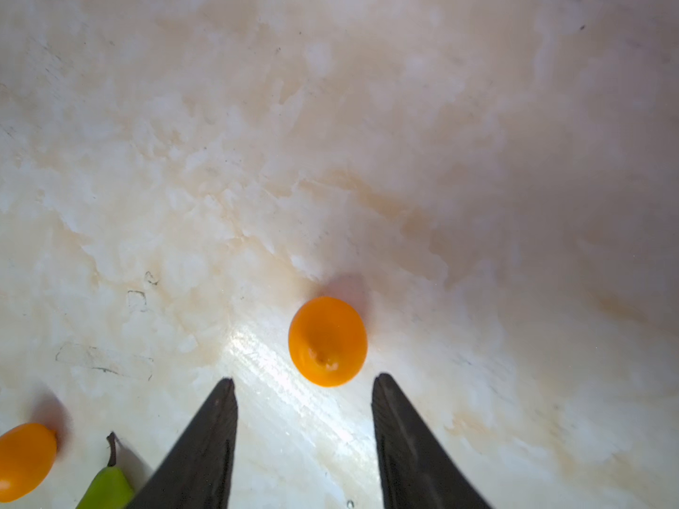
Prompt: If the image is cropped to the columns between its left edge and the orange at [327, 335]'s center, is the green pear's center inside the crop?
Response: yes

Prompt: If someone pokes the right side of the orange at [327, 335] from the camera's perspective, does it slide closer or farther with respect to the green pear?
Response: closer

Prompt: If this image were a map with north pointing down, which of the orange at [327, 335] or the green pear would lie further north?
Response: the green pear

